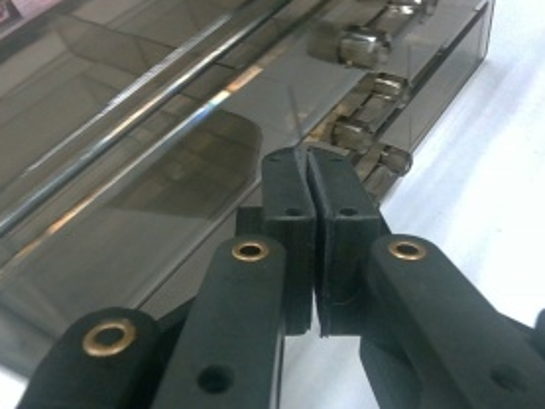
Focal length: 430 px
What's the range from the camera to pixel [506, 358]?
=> 4.8 cm.
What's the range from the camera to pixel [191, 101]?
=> 8.8 cm.
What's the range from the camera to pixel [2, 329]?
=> 6.9 cm.
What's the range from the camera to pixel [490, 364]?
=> 4.8 cm.
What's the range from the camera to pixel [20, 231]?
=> 6.7 cm.
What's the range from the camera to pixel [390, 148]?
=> 17.0 cm.
